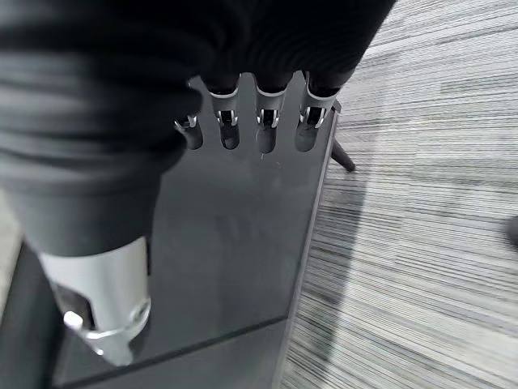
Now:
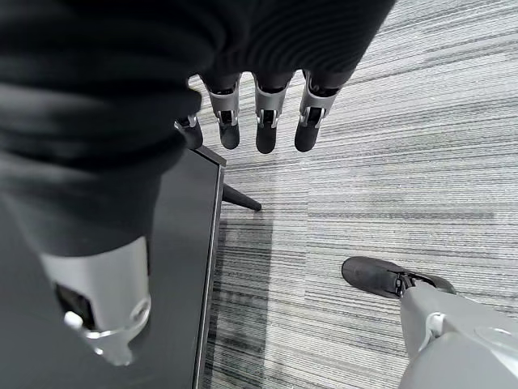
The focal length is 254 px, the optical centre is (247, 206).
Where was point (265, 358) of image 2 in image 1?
[342, 311]
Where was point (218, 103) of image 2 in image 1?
on the gripper
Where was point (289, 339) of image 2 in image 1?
[371, 298]
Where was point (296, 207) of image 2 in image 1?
[398, 169]
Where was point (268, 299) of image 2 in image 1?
[352, 258]
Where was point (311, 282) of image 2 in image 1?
[404, 247]
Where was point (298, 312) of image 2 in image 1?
[384, 274]
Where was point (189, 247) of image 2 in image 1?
[303, 183]
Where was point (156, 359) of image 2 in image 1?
[270, 273]
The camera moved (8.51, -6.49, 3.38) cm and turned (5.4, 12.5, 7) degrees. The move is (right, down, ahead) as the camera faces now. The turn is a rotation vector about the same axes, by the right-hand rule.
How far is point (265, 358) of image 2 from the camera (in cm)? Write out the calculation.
In image 1: (342, 311)
Lens distortion: small
With the camera's turn undone = (342, 311) rotated by (-5.4, -12.5, -7) degrees = (298, 324)
Parallax in y = 324 − 358 = -34 px
Pixels from centre = 324 − 206 = 118 px
Depth = (focal length × move down − pixels from centre × move ahead) / parallax = (254 × (-6.49) − 118 × 3.38) / (-34) = (-1648.46 − 398.84) / (-34) = -2047.3 / (-34) = 60.2 cm
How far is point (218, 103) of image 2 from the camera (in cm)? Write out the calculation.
In image 1: it moves with the camera, so can't triangulate
Depth by eye ≈ 13.9 cm
